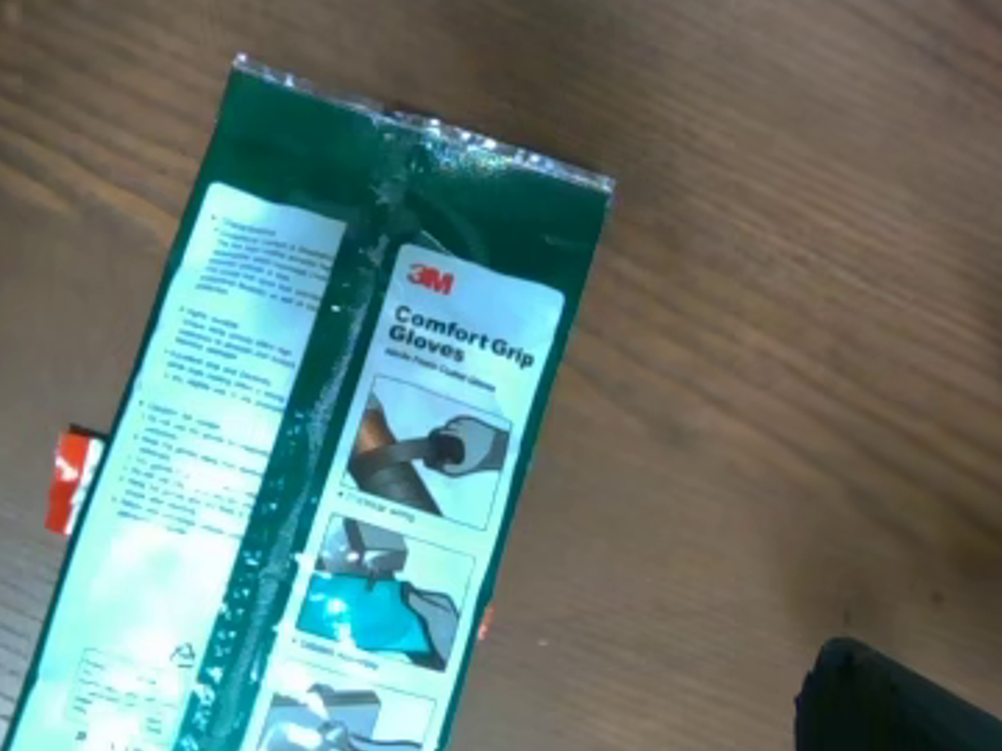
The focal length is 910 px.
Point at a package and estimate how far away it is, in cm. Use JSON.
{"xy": [240, 699], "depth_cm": 28.5}
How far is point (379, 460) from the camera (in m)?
0.30
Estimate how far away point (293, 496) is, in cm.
29.4
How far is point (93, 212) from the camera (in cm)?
32.2
